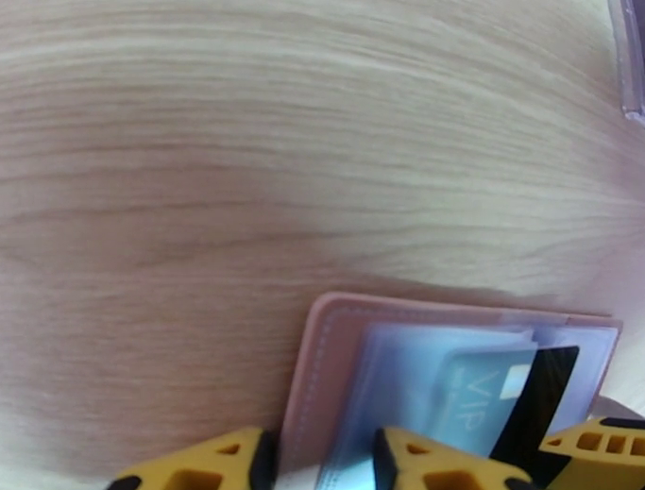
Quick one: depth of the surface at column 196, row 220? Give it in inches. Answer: Somewhere near 3.0 inches.
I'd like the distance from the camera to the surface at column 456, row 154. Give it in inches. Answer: 3.7 inches.
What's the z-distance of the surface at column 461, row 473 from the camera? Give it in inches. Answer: 2.7 inches.
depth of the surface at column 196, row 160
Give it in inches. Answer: Looks like 2.9 inches.
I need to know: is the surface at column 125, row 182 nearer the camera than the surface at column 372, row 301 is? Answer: Yes
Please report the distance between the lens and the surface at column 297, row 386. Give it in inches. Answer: The surface at column 297, row 386 sits about 3.4 inches away.
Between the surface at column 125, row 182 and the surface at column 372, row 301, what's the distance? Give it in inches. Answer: I get 2.3 inches.
